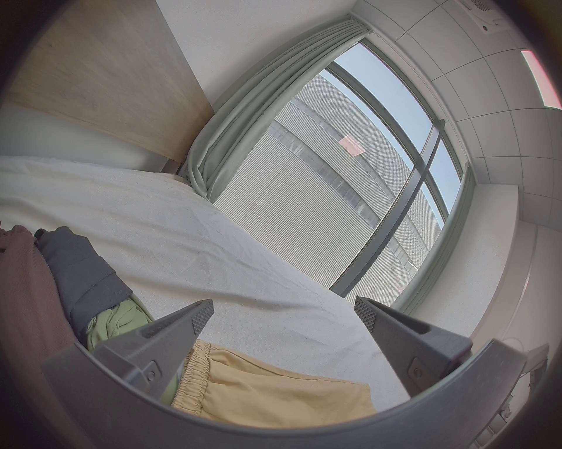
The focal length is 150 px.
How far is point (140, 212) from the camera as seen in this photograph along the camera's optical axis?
32.1 centimetres

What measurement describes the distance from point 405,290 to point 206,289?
1897mm

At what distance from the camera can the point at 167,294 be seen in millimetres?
214

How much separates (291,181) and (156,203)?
0.886m

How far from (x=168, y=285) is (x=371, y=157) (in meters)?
1.563

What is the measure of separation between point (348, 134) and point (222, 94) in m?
1.013

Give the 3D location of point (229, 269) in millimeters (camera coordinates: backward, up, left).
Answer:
(-443, -137, 158)

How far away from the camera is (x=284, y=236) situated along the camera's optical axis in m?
1.179

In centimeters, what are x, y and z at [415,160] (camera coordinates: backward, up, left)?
(-123.3, 69.4, -146.9)

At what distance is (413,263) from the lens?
133.3 cm

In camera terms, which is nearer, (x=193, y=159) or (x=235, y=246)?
(x=235, y=246)

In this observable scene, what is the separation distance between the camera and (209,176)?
88.9 centimetres

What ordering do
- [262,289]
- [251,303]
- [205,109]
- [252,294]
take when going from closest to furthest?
1. [251,303]
2. [252,294]
3. [262,289]
4. [205,109]

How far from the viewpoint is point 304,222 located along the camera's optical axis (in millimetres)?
1187

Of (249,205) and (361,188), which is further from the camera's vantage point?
(361,188)

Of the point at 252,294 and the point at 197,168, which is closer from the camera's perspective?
the point at 252,294

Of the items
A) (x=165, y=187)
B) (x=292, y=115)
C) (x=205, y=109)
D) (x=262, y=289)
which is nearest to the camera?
(x=262, y=289)

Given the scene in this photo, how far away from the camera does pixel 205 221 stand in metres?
0.621

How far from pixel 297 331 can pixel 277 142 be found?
1128mm

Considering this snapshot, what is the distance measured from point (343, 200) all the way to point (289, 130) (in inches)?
27.84

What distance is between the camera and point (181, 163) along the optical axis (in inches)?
31.93

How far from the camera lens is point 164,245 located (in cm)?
30.6

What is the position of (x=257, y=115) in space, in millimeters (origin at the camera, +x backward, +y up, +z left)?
(-821, 684, 144)
